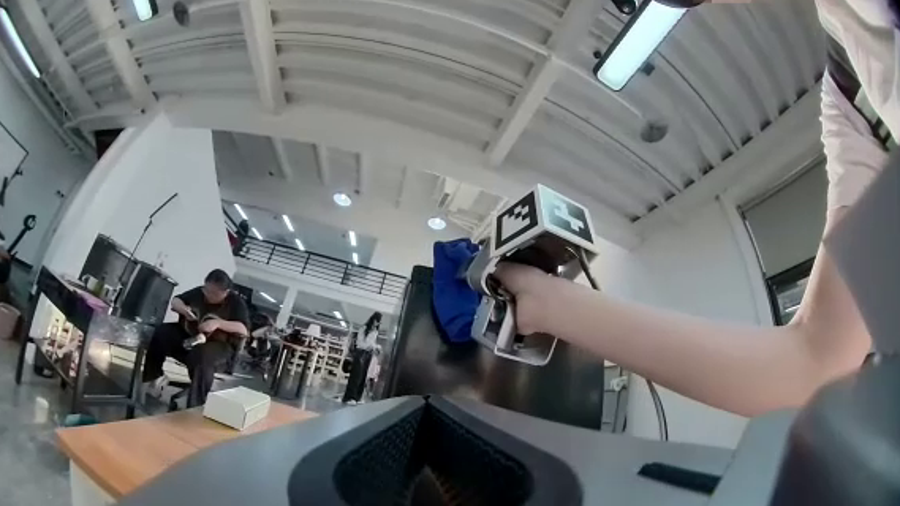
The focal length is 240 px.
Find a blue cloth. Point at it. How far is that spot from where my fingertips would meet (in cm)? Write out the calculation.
Where the fingertips would meet: at (441, 390), depth ~ 11.0 cm
Blue cloth: at (456, 302), depth ~ 32.2 cm
Ahead = object depth - fingertip depth = 32.2 - 11.0 = 21.2 cm
Right of the fingertips ~ 3.5 cm
Down from the fingertips ~ -2.4 cm
Distance = sqrt(ahead**2 + right**2 + down**2) = sqrt(21.2**2 + 3.5**2 + (-2.4)**2) = 21.6 cm
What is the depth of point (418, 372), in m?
0.32
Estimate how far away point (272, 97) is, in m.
1.40
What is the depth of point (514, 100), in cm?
140.8
